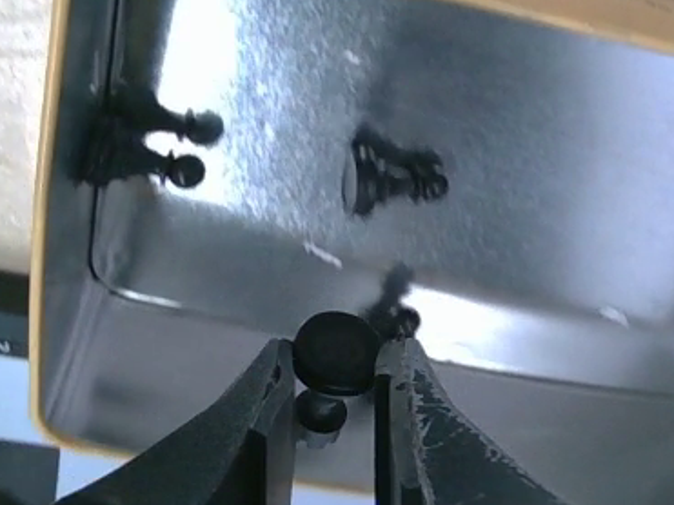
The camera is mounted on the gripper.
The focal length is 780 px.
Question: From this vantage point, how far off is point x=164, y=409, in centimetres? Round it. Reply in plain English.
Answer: Relative to the camera, point x=164, y=409 sits at a depth of 18 cm.

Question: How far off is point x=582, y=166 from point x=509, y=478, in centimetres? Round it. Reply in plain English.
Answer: The direct distance between point x=509, y=478 and point x=582, y=166 works out to 11 cm.

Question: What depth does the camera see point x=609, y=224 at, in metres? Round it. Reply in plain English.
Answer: In this image, the depth of point x=609, y=224 is roughly 0.19 m.

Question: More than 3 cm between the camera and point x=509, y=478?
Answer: Yes.

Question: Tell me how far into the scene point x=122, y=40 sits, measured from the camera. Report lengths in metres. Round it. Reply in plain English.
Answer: The depth of point x=122, y=40 is 0.16 m.

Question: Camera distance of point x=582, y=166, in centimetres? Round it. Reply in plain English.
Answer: The z-distance from the camera to point x=582, y=166 is 18 cm.

